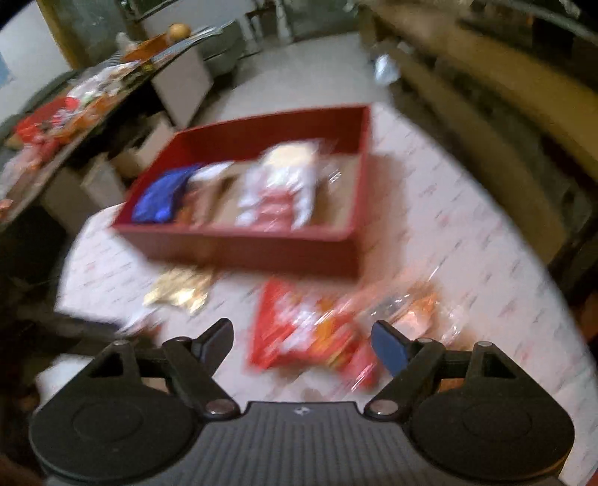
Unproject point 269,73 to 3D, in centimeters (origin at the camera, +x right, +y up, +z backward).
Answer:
(-20.2, 118.5, -148.0)

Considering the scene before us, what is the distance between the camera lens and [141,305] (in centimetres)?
28.5

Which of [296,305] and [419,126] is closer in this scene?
[296,305]

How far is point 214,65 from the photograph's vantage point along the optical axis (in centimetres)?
126.3

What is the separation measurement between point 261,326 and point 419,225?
176 mm

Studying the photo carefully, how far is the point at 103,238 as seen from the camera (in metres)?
0.38

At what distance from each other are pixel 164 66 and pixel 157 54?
0.74m

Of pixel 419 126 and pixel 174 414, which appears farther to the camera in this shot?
pixel 419 126

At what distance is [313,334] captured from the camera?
202 mm

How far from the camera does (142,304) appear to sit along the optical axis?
28.6 cm

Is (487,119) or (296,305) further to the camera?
(487,119)

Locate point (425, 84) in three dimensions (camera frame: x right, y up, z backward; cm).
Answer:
(22.6, 32.0, -39.9)

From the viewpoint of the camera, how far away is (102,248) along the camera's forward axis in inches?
14.45

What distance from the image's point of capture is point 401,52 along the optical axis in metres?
0.47

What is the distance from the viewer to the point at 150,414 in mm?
47

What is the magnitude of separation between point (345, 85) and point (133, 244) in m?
1.20

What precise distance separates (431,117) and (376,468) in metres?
0.77
